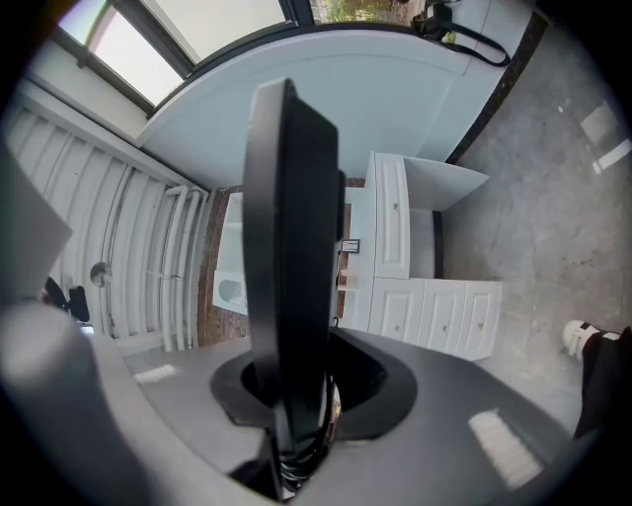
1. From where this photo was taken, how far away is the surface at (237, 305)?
1.03 m
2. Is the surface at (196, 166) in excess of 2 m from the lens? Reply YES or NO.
NO
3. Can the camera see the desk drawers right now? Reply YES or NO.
YES
